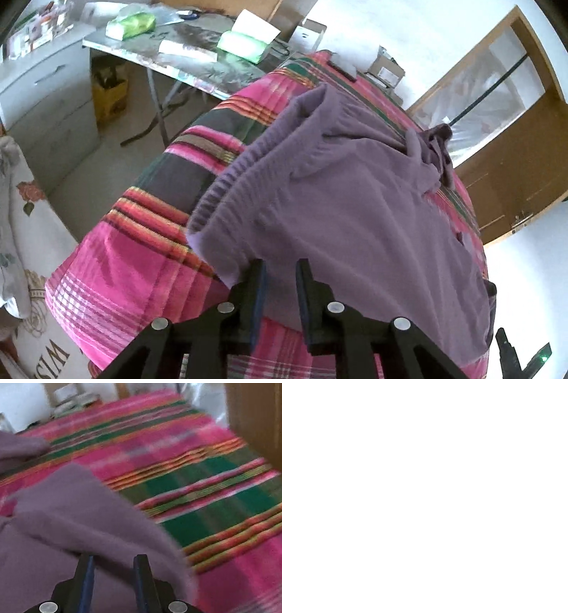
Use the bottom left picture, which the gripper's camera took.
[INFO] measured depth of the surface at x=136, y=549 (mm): 165
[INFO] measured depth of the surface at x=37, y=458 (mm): 431
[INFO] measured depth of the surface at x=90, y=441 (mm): 433
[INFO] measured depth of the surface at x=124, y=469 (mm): 322
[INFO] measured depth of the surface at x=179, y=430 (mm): 386
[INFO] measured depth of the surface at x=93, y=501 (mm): 261
